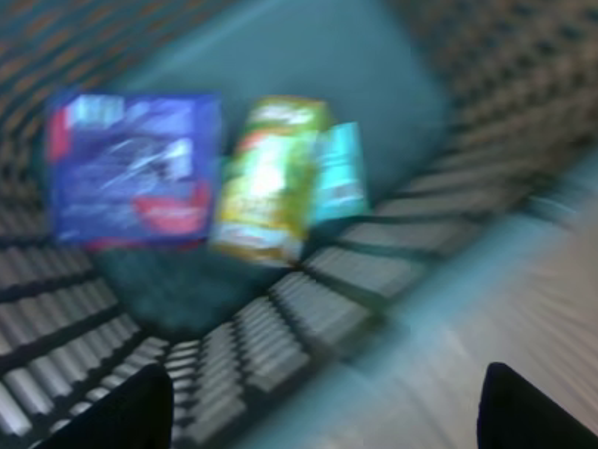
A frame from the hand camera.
<question>If you reflected this image in a mirror held along its side edge, would the reflection show the purple pack to the left or right of the teal packet located at (340, 203)?
[A] right
[B] left</question>
<answer>[A]</answer>
<question>Suppose you trimmed away the left half of the picture. Would most of the purple pack remain?
[A] no
[B] yes</question>
<answer>[A]</answer>
